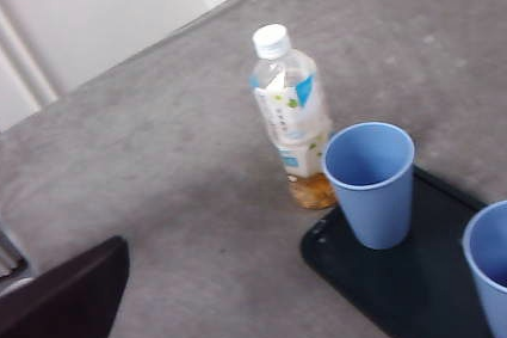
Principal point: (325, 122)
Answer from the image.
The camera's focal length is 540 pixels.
Q: Estimate the camera-relative 3D coordinates of the bottle. Units: inches. Axes: x right, y down, z forward.
A: (-1.4, -1.4, 18.8)
